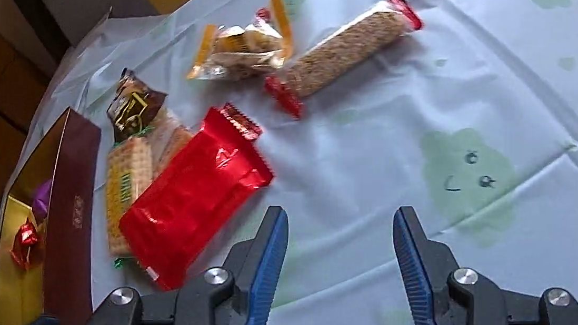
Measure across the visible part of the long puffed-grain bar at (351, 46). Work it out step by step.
True span ≈ 11.6 cm
Edge pixels: (277, 101), (408, 5)
Apparent span = √((408 − 277)² + (101 − 5)²) = 162 px
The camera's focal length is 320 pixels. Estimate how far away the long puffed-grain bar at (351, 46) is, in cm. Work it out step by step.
Depth = focal length × true span ÷ apparent span = 320 × 11.6 ÷ 162 = 22.9 cm
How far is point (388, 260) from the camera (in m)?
0.148
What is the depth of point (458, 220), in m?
0.146
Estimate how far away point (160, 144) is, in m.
0.230
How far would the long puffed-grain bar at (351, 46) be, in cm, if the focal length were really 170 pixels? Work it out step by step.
Depth = focal length × true span ÷ apparent span = 170 × 11.6 ÷ 162 = 12.2 cm
